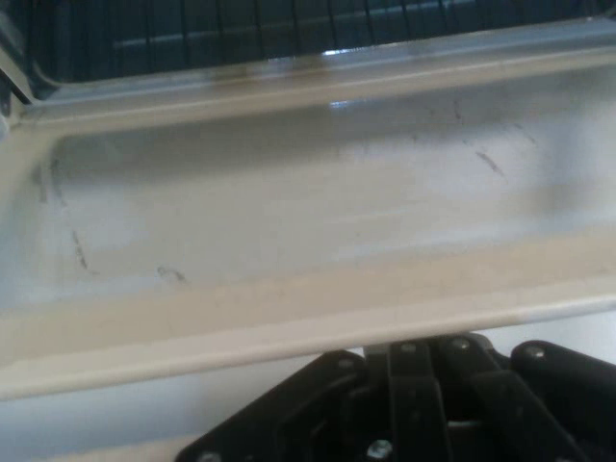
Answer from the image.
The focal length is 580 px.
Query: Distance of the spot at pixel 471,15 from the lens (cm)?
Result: The depth of the spot at pixel 471,15 is 40.7 cm.
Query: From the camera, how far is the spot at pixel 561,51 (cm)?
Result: The spot at pixel 561,51 sits 38.7 cm from the camera.
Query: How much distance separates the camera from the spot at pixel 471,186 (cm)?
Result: The spot at pixel 471,186 has a depth from the camera of 37.3 cm.
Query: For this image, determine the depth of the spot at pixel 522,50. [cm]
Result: The camera sees the spot at pixel 522,50 at a depth of 38.7 cm.
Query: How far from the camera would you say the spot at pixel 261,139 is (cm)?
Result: The distance from the camera to the spot at pixel 261,139 is 37.5 cm.
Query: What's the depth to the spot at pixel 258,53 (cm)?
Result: The distance between the lens and the spot at pixel 258,53 is 39.5 cm.
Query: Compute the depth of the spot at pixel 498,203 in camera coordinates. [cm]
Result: The distance between the lens and the spot at pixel 498,203 is 37.3 cm.
